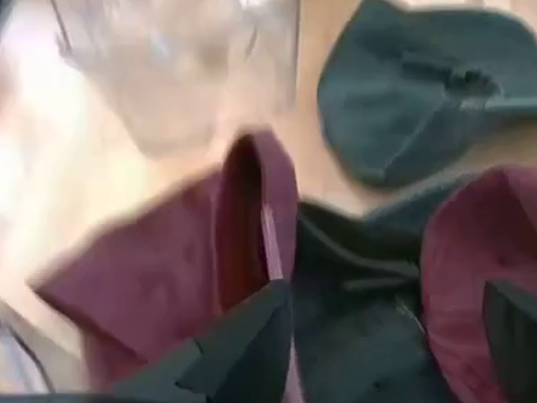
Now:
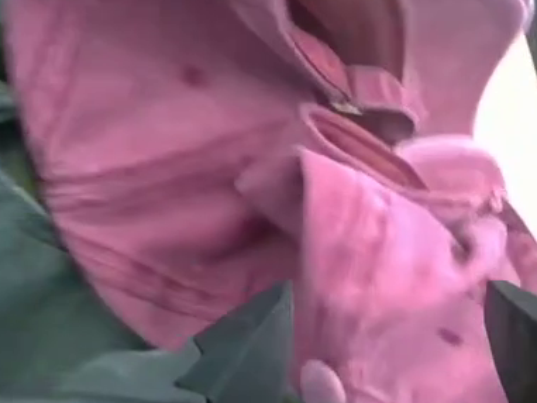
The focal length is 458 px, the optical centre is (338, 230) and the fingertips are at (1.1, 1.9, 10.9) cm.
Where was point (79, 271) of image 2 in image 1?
[437, 365]
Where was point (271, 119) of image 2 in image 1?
out of view
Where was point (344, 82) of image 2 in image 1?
out of view
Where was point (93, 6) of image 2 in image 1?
[459, 229]
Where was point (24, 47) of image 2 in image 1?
[428, 249]
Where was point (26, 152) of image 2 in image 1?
[419, 300]
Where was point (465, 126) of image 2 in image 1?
out of view
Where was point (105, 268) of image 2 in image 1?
[450, 365]
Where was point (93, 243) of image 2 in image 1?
[447, 351]
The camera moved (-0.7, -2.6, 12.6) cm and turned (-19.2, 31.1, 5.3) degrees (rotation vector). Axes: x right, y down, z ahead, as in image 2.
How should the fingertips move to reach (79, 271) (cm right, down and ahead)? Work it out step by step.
In image 1: (437, 365)
Lens distortion: small
Without the rotation = (437, 365) rotated by (19.2, -31.1, -5.3) degrees = (185, 208)
Shift in x = 185 - 79 = 106 px
Pixels from centre = 185 - 338 = -153 px
Depth = (focal length * move right - pixels from centre * move ahead) / shift = (458 * (-0.7) - (-153) * 12.6) / 106 = (-320.6 - (-1927.8)) / 106 = 1607.2 / 106 = 15.2 cm
Right of the camera = (x - centre x) * depth / focal length = (79 - 338) * 15.2 / 458 = -8.6 cm
Down from the camera = (y - centre y) * depth / focal length = (271 - 230) * 15.2 / 458 = 1.4 cm
Offset = (right, down, depth) - fingertips = (-8.6, 1.4, 15.2) - (1.1, 1.9, 10.9) = (-9.7, -0.5, 4.3) cm
If I closed now, would that point be between the fingertips? no
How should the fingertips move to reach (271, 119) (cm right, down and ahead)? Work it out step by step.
In image 1: out of view, so can't triangulate
Estimated depth ≈ 18.3 cm
Right of the camera = (x - centre x) * depth / focal length = (271 - 338) * 18.3 / 458 = -2.7 cm
Down from the camera = (y - centre y) * depth / focal length = (119 - 230) * 18.3 / 458 = -4.4 cm
Offset = (right, down, depth) - fingertips = (-2.7, -4.4, 18.3) - (1.1, 1.9, 10.9) = (-3.8, -6.3, 7.4) cm
If I closed now, would that point be between the fingertips? no
